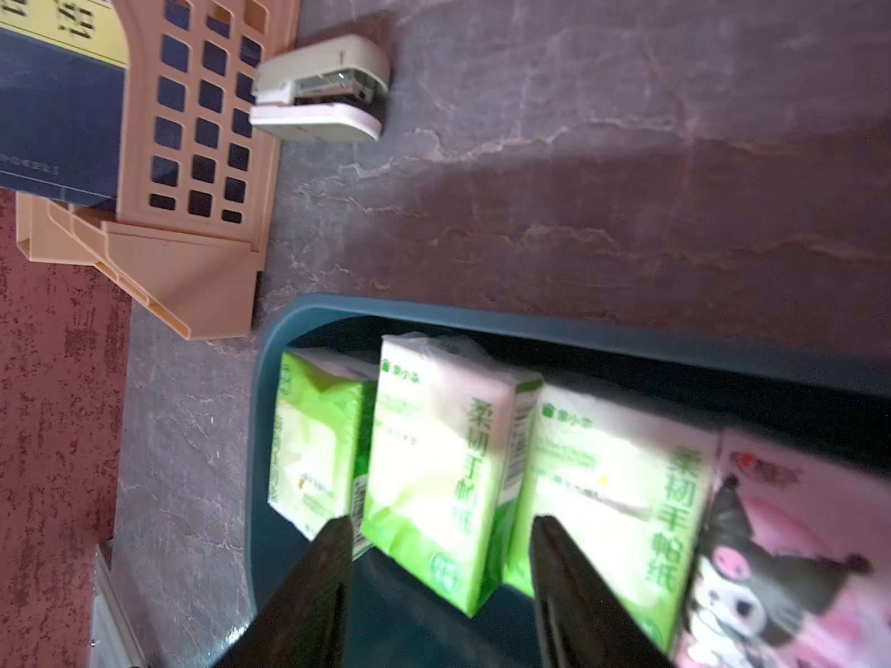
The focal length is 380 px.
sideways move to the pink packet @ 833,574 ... Right by 9 centimeters
